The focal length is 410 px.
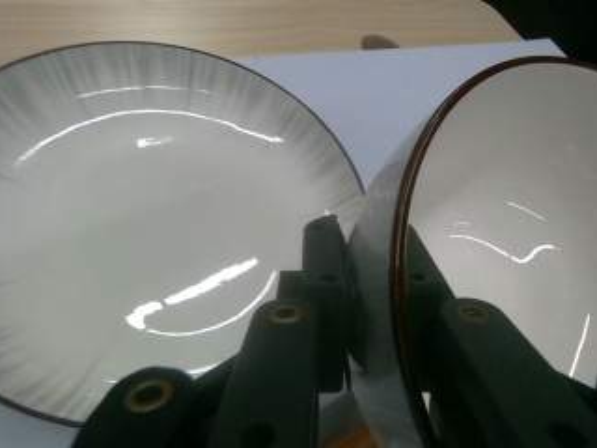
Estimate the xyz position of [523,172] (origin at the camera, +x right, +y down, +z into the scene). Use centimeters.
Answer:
(6.5, -1.5, 11.4)

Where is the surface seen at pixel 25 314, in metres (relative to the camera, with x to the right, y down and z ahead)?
(-0.104, 0.035, 0.158)

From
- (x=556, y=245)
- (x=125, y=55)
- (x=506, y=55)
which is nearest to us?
(x=556, y=245)

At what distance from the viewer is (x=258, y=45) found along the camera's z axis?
0.32m

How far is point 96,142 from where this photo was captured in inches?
7.93

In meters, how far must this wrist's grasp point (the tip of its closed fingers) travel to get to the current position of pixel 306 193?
0.11

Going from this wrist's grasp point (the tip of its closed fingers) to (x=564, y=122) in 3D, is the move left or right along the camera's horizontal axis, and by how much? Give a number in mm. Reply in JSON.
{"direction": "right", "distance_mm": 52}

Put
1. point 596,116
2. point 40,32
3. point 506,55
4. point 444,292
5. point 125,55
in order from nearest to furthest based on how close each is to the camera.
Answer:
point 444,292, point 596,116, point 125,55, point 40,32, point 506,55

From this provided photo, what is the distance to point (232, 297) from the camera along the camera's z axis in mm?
187

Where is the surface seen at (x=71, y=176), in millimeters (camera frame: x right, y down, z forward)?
(-104, -22, 190)

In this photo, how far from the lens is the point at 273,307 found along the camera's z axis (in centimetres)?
7.1

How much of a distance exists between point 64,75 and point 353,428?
0.20 m

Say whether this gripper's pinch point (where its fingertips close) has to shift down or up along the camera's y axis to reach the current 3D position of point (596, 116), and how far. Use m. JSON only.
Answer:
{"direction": "up", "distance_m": 0.034}

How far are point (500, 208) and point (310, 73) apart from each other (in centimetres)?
20.1

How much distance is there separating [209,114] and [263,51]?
0.12 m

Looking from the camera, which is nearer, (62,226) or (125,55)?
(62,226)

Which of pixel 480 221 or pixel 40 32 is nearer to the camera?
pixel 480 221

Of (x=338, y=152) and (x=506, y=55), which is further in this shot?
(x=506, y=55)

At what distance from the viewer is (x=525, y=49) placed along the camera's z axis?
43.2cm

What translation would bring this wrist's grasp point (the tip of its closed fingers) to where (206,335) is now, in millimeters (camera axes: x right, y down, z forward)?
(-54, 40, 62)

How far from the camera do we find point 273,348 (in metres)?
0.06

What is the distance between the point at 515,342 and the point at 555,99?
6.6 centimetres

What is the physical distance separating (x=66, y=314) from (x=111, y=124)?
0.10 meters

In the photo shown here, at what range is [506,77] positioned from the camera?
91 millimetres

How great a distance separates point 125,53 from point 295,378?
0.20m

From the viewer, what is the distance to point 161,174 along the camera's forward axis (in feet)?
0.68

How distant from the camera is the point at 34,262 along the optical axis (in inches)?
6.63
